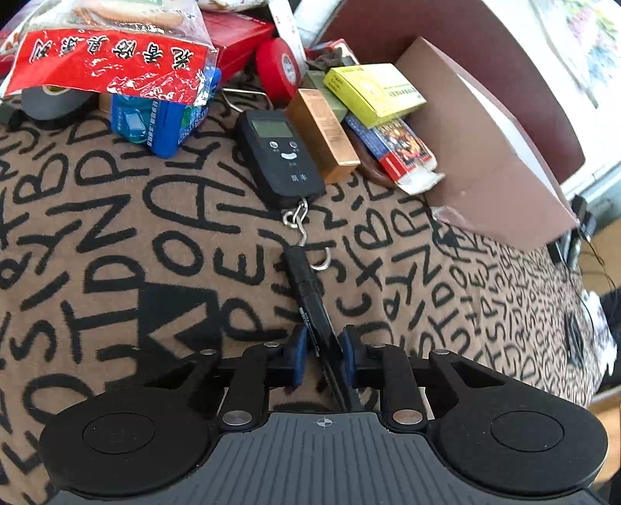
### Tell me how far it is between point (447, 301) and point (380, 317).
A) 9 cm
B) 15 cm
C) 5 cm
A

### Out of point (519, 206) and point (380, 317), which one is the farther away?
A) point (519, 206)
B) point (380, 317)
A

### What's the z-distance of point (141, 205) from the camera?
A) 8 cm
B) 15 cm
B

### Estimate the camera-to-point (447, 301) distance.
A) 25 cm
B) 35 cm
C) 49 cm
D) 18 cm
A

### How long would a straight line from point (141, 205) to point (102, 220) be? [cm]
3 cm

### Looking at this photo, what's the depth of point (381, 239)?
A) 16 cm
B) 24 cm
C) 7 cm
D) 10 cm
B

